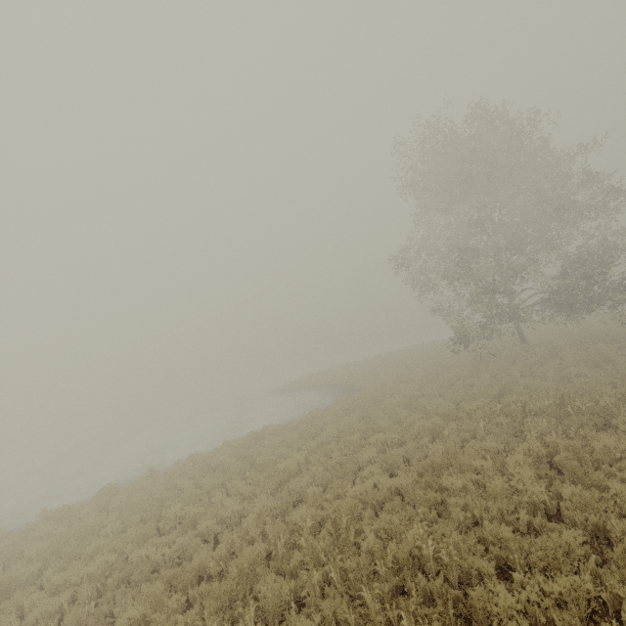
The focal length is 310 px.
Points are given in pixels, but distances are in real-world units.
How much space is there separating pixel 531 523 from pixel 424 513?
2.16 m

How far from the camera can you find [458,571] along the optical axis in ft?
17.9

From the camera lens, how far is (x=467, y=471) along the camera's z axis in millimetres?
8320

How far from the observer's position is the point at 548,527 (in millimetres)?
6230

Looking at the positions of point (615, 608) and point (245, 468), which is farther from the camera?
point (245, 468)

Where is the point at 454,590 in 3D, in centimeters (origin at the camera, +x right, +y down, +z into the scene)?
(248, 486, 549)

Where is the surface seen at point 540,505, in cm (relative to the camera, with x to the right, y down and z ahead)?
(485, 410, 668)

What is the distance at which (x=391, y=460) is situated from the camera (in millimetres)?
9906

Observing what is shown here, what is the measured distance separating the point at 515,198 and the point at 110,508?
100 ft

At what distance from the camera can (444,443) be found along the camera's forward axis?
1053 centimetres

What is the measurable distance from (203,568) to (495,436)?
9.22 m

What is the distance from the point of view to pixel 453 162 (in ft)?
75.2

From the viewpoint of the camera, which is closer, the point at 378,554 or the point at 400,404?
the point at 378,554

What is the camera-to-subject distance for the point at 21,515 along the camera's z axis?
14859 millimetres

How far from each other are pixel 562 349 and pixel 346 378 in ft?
54.8

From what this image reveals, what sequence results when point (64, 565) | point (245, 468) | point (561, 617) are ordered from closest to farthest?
point (561, 617), point (64, 565), point (245, 468)

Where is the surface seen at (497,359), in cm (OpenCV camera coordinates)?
(1270, 320, 2156)

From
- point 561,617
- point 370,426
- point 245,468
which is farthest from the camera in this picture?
point 370,426

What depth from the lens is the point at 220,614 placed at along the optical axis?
18.7 ft

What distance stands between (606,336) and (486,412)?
46.2ft

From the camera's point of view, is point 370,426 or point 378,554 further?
point 370,426
